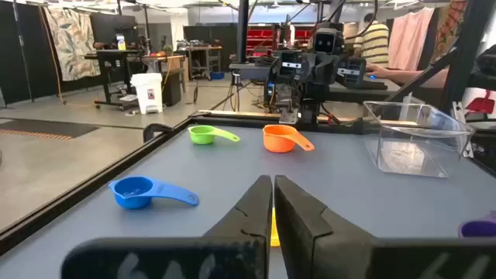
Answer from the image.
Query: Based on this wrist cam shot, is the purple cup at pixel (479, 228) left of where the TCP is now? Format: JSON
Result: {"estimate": false}
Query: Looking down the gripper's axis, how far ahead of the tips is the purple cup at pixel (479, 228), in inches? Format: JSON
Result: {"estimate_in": 7.1}
